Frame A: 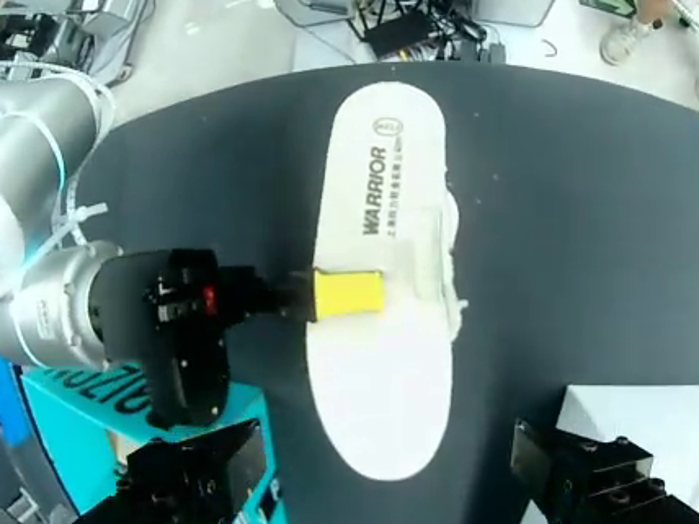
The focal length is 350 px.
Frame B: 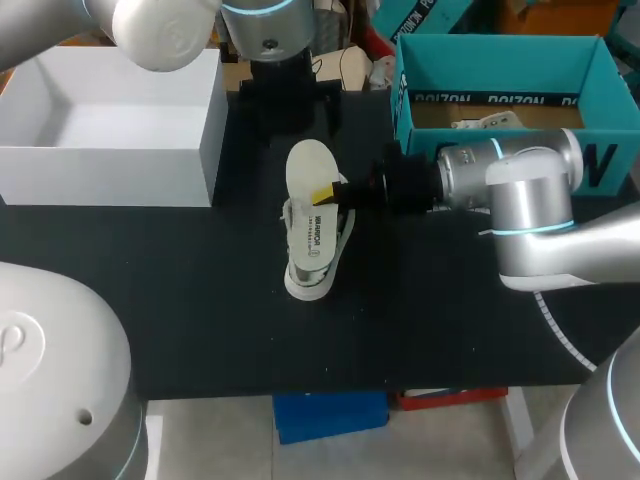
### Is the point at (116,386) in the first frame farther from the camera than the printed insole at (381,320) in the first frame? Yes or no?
yes

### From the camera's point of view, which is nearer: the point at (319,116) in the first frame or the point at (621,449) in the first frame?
the point at (621,449) in the first frame

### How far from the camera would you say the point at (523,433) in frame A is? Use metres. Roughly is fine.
approximately 0.09 m

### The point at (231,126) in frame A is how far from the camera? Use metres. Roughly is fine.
approximately 0.37 m

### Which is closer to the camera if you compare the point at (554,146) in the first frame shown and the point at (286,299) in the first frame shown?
the point at (286,299) in the first frame shown

